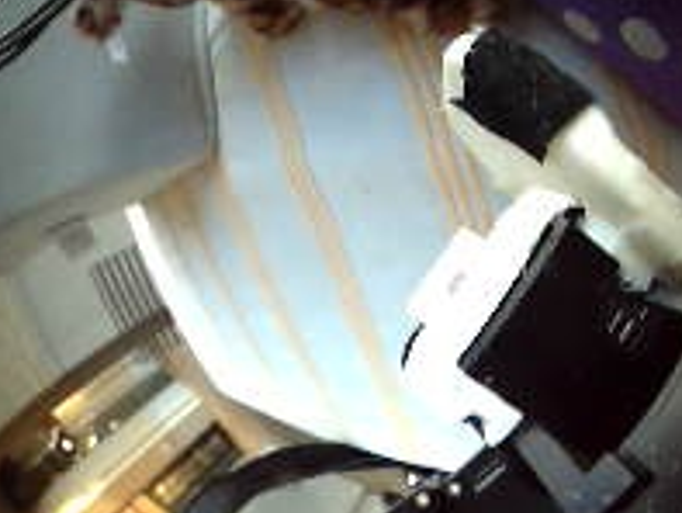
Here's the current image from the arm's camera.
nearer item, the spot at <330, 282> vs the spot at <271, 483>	The spot at <330, 282>
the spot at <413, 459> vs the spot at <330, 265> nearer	The spot at <330, 265>
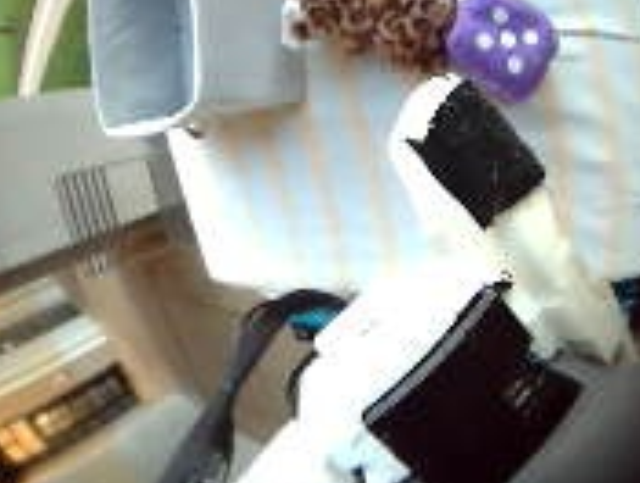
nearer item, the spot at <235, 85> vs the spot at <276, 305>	The spot at <235, 85>
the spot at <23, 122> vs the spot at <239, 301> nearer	The spot at <23, 122>
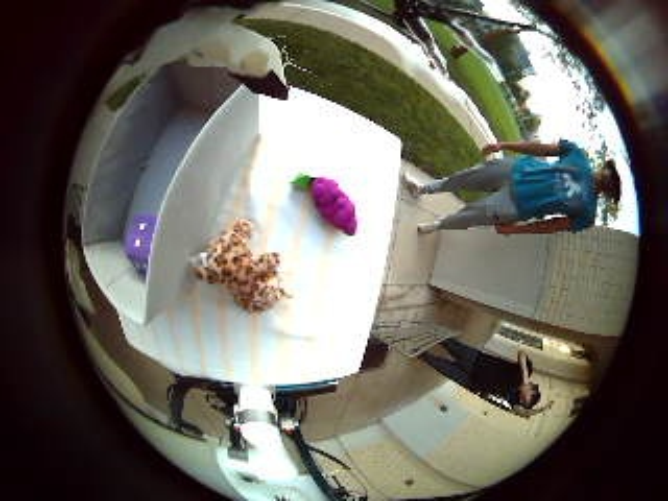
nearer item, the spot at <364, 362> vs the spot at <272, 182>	The spot at <272, 182>
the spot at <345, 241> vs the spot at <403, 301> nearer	The spot at <345, 241>
